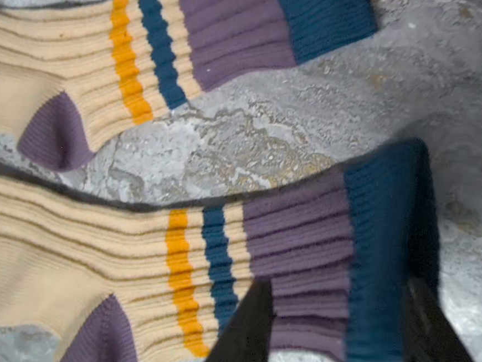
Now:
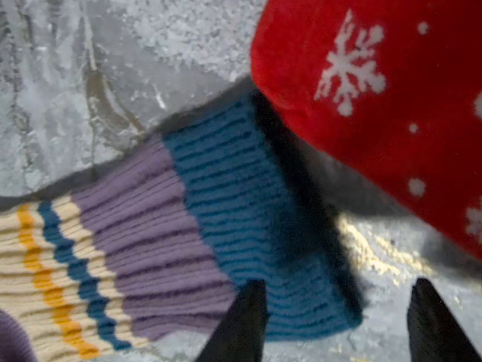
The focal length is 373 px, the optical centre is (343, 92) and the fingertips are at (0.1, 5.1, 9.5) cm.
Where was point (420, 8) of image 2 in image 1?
out of view
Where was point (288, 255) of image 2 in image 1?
out of view
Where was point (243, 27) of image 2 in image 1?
out of view
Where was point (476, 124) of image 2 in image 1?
out of view
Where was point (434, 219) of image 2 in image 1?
out of view
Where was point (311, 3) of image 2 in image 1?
out of view
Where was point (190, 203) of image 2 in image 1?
out of view
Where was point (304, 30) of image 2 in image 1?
out of view
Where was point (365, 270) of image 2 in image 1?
[381, 1]
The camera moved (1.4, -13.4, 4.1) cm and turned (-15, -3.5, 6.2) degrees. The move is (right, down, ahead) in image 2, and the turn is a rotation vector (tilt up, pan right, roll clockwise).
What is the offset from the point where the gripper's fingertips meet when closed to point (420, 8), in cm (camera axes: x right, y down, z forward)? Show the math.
Same point in image 1: out of view, so can't triangulate
Depth by eye: about 8.5 cm
Right of the camera = (x - centre x) * depth / focal length = (420 - 343) * 8.5 / 373 = 1.8 cm
Down from the camera = (y - centre y) * depth / focal length = (8 - 92) * 8.5 / 373 = -1.9 cm
From the fingertips = (right, down, depth) - fingertips = (1.8, -1.9, 8.5) - (0.1, 5.1, 9.5) = (1.7, -7.0, -1.0) cm
Between the fingers? no
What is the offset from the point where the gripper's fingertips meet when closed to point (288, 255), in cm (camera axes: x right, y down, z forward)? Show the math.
Same point in image 1: out of view, so can't triangulate
Depth by eye: about 10.8 cm
Right of the camera: about -1.6 cm
Down from the camera: about 4.4 cm
From the fingertips = (right, down, depth) - fingertips = (-1.6, 4.4, 10.8) - (0.1, 5.1, 9.5) = (-1.7, -0.7, 1.3) cm
Between the fingers? maybe
